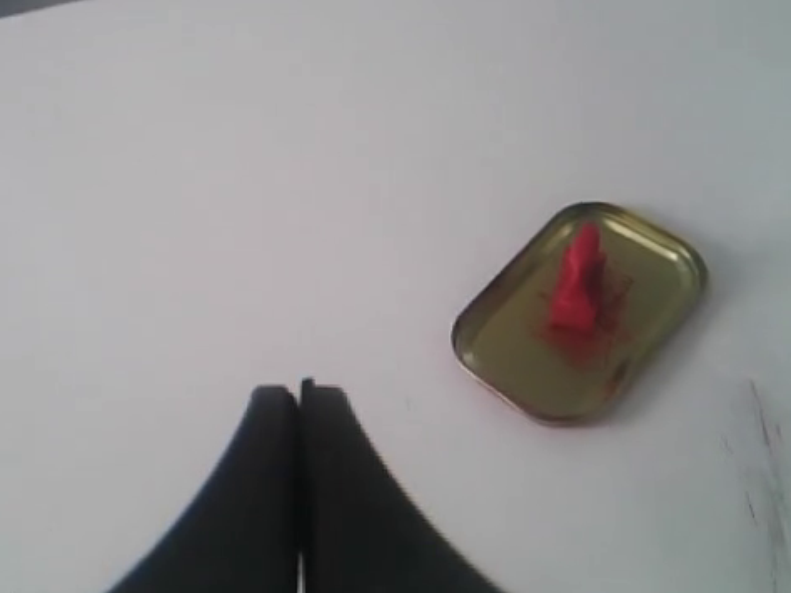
Tell me the width of the gold tin lid in the real world.
Answer:
About 8.4cm.
Camera-to-gold tin lid range?
Answer:
About 40.9cm.
